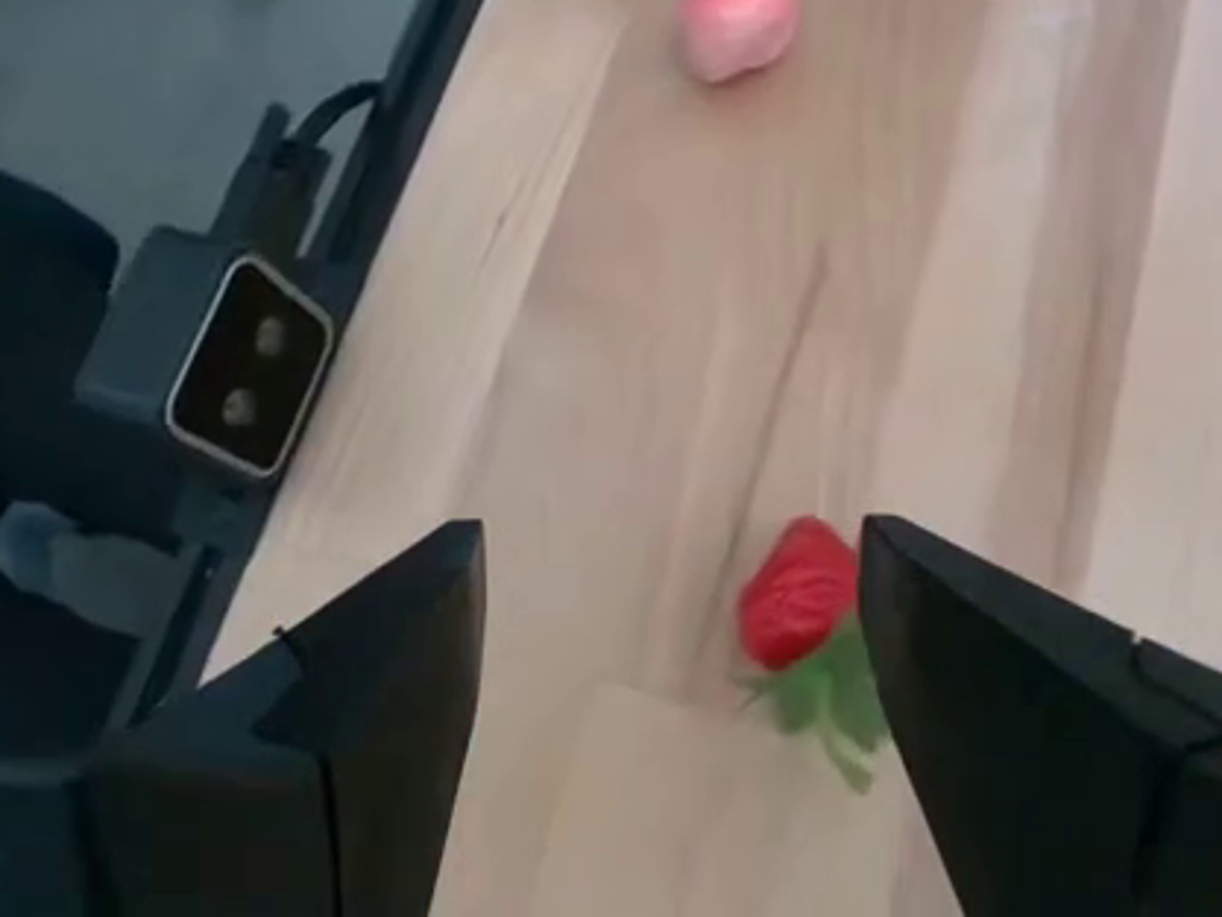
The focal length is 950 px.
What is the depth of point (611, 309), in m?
0.239
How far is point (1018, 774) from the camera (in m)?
0.073
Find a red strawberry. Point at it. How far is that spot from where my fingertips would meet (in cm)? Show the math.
Where the fingertips would meet: at (670, 557), depth ≈ 10.9 cm
Red strawberry: at (798, 596), depth ≈ 18.0 cm
Forward = object depth - fingertip depth = 18.0 - 10.9 = 7.1 cm
Right of the fingertips ≈ 3.1 cm
Down from the fingertips ≈ 2.0 cm
Straight-line distance = sqrt(forward^2 + right^2 + down^2) = sqrt(7.1^2 + 3.1^2 + 2.0^2) = 8.0 cm
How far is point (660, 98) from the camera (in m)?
0.257
